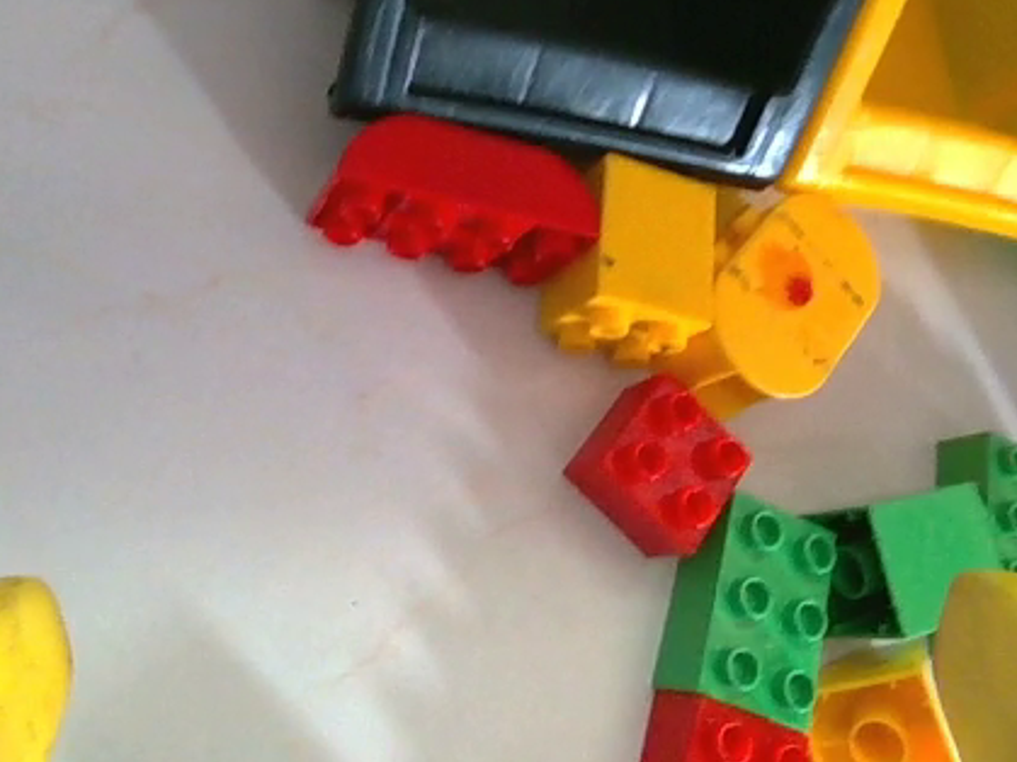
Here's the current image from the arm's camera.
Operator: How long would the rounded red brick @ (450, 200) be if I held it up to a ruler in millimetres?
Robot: 63
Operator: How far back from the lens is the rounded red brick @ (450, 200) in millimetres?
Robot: 212
